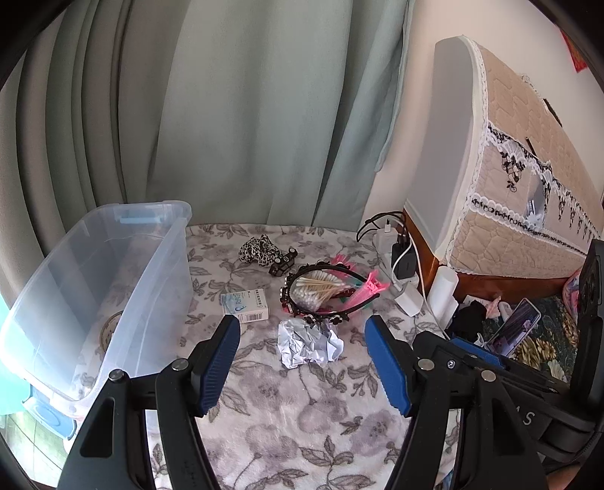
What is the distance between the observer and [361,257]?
1.713 ft

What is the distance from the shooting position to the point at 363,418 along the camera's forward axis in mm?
244

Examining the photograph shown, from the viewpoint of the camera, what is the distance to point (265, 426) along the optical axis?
0.227 meters

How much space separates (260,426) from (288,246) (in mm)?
377

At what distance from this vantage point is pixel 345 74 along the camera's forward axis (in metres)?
0.332

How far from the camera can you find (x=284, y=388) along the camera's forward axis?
273mm

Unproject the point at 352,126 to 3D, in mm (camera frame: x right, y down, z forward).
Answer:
(101, -261, 394)

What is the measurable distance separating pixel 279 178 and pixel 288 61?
0.818 feet

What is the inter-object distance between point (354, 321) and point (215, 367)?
0.327m

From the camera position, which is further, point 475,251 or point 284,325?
point 475,251

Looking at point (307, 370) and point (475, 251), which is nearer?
point (307, 370)

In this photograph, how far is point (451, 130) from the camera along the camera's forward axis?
1.064 feet

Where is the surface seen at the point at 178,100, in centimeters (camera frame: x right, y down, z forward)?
(-23.0, -29.8, 31.3)

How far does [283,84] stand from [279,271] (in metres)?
0.361

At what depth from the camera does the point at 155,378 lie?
0.069 metres

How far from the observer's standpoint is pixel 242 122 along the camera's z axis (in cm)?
38.7

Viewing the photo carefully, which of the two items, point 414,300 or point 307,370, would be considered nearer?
point 307,370

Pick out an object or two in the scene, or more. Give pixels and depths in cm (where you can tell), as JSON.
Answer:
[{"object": "phone", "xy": [515, 326]}, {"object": "small white box", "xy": [245, 305], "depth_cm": 34.6}, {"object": "floral cloth", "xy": [295, 415], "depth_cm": 24.4}, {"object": "tape roll", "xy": [110, 327], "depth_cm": 23.9}, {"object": "green curtain", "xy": [245, 113], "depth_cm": 37.6}, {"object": "crumpled paper ball", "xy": [308, 343], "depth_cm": 27.7}]
